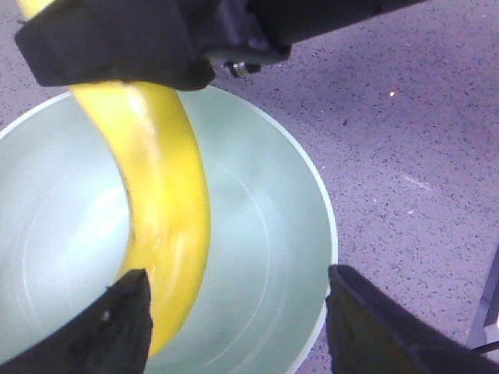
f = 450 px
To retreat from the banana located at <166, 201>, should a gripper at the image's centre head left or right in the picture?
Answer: Right
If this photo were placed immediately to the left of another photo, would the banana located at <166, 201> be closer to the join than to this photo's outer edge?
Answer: No
